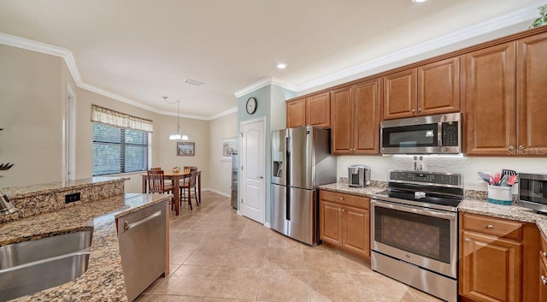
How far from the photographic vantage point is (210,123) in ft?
23.6

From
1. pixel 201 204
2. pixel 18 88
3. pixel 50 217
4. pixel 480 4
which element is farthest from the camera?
pixel 201 204

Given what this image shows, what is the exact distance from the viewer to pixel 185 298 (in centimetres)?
189

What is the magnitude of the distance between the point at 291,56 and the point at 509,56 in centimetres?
213

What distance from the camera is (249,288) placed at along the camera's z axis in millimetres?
2027

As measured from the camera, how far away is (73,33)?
231 cm

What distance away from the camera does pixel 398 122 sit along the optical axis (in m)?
2.35

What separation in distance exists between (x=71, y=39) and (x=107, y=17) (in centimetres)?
86

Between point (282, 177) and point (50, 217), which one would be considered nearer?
point (50, 217)

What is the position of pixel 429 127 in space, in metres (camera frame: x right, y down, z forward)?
(1.63, -0.24, 2.14)

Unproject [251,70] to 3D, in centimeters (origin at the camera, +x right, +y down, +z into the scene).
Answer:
(-35, -129, 329)

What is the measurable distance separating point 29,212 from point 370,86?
11.2 ft

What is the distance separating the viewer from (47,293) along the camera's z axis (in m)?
0.63

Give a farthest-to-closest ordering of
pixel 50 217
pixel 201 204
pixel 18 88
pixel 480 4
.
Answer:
pixel 201 204
pixel 18 88
pixel 480 4
pixel 50 217

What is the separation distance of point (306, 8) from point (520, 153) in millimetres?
2219

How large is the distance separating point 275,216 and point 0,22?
3937 millimetres

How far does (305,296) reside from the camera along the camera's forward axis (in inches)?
75.5

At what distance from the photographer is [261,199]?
3.83m

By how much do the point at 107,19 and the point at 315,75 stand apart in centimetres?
281

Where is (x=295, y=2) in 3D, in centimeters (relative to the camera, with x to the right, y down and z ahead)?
(20, -133, 184)

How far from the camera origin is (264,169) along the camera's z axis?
3.75m

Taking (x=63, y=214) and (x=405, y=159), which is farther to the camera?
(x=405, y=159)

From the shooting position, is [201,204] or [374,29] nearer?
[374,29]
